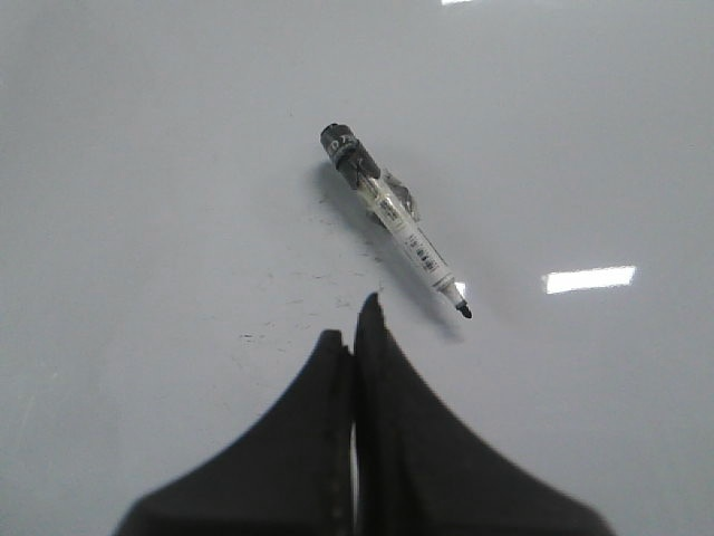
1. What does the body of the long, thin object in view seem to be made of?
Plastic
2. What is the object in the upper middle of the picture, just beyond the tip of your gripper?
A black and white marker
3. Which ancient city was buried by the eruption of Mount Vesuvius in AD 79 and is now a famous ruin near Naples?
Pompeii
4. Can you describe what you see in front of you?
A black and white marker lies at a slant against a smooth, pale surface, with a small dark lump beside it. There are faint dark smudges on the surface and bright reflections of light on the right and at the top. My dark, pointed gripper reaches up from the bottom of the view.
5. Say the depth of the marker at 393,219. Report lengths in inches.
12.3 inches
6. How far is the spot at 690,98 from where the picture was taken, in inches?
13.1 inches
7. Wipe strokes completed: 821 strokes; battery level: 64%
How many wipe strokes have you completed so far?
I have completed 821 wipe strokes.
